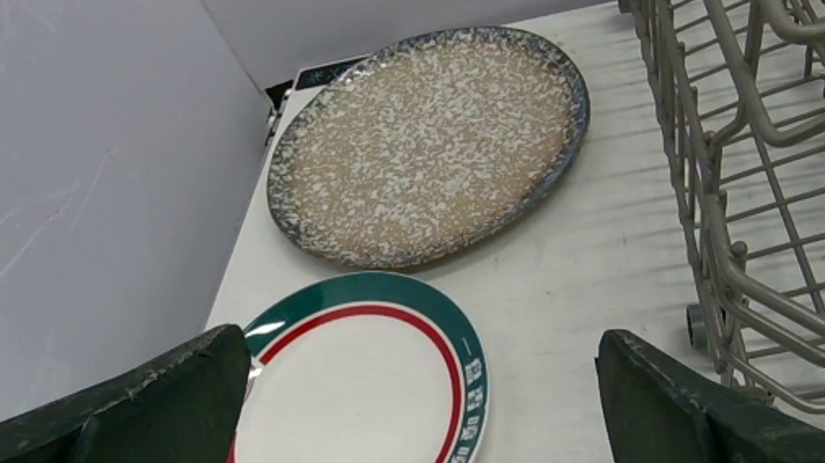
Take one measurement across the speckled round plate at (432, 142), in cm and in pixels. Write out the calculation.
Real size ≈ 27.1 cm
Opposite edges: (276, 223), (579, 71)
Size in the image = √((579 − 276)² + (223 − 71)²) = 339 px
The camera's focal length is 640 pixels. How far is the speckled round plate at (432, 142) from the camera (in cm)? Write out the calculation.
Distance = focal length × real size / size in the image = 640 × 27.1 / 339 = 51.2 cm
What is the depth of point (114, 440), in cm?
9.2
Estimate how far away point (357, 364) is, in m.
0.419
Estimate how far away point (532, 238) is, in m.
0.445
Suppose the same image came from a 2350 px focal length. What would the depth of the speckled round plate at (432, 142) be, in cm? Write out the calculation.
Distance = focal length × real size / size in the image = 2350 × 27.1 / 339 = 187.9 cm
